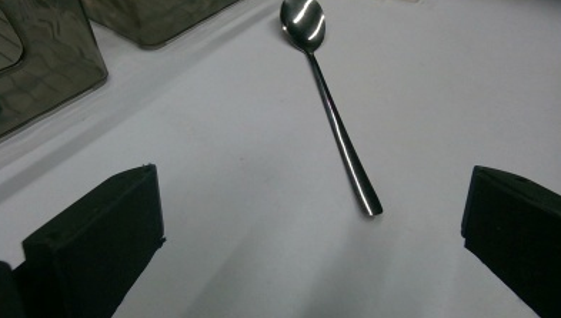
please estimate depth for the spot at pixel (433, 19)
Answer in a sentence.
It's roughly 283 mm from the lens.
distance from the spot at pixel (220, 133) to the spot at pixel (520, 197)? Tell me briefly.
~136 mm
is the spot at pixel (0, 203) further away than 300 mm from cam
no
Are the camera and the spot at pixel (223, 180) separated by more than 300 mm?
no
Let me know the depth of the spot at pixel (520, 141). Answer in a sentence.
It's 194 mm away.
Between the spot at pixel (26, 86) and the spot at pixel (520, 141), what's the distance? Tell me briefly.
~279 mm
